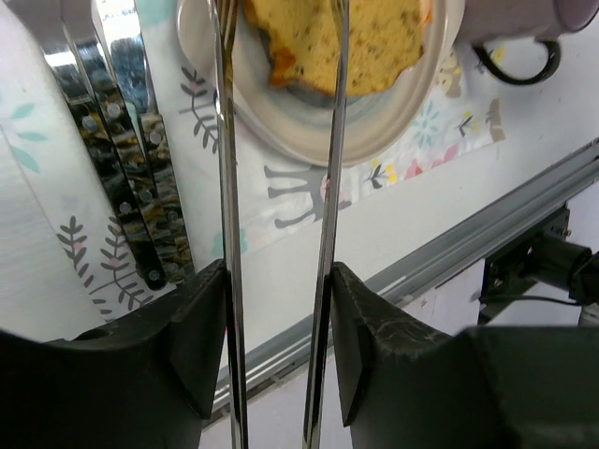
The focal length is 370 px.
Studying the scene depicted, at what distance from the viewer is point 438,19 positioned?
27.5 centimetres

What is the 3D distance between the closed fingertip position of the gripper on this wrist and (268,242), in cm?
11.9

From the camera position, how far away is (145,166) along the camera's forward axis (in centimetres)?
19.5

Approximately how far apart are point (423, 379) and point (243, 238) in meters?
0.21

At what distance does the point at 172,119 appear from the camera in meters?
0.21

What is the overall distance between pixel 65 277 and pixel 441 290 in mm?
363

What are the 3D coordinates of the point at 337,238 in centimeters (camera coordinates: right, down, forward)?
(3.7, 0.9, 30.6)

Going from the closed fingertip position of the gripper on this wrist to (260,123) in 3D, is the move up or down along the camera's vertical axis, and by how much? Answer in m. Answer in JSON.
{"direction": "up", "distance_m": 0.079}

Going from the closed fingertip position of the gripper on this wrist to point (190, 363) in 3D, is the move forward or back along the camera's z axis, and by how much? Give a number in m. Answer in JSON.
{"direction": "back", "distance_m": 0.055}

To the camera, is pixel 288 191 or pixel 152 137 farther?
pixel 288 191

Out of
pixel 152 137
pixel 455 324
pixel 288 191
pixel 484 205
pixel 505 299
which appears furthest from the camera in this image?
pixel 505 299

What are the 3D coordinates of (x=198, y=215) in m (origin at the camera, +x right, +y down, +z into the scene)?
(-0.059, -0.008, 0.232)

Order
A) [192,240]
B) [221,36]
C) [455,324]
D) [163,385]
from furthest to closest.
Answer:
1. [455,324]
2. [192,240]
3. [221,36]
4. [163,385]

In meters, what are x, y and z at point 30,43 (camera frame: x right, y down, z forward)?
(-0.118, -0.083, 0.163)

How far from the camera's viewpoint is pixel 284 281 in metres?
0.29

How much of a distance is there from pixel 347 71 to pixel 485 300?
15.77 inches

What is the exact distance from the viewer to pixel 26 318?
0.20 m

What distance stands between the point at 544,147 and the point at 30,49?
0.53m

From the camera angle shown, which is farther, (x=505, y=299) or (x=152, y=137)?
(x=505, y=299)

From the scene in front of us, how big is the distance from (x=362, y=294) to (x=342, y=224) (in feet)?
0.66

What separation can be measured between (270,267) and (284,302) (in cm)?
3.7

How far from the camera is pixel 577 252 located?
450mm

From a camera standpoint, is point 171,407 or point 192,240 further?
point 192,240

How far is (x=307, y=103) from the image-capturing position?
0.24m

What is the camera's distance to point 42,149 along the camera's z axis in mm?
178

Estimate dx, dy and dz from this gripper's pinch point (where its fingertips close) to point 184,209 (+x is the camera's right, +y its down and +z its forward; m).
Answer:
(-0.061, -0.028, 0.076)

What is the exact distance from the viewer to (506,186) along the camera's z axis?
1.426 ft
